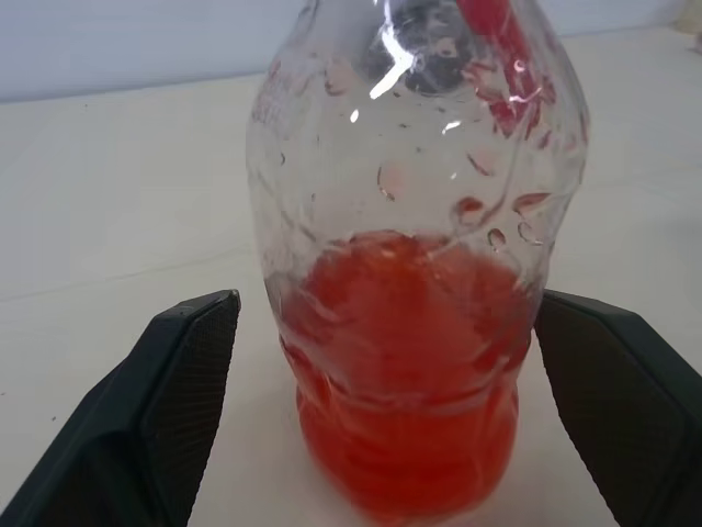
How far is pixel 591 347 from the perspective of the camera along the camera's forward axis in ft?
0.251

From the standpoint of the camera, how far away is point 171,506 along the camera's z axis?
64mm

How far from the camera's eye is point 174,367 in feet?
0.216

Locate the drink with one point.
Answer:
[399,373]

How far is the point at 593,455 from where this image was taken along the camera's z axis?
0.248 feet

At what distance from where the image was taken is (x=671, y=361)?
0.214ft

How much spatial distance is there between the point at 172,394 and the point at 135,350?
0.034 ft

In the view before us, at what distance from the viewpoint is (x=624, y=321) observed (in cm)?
7.4

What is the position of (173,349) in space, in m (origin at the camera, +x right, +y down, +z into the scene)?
(-0.028, 0.013, 0.069)

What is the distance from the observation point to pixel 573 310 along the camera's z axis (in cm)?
8.2

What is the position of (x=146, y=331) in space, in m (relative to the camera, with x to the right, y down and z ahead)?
(-0.035, 0.011, 0.073)

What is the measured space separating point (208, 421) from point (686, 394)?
0.250ft

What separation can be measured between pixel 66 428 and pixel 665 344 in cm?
9.1

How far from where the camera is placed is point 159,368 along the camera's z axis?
64 millimetres
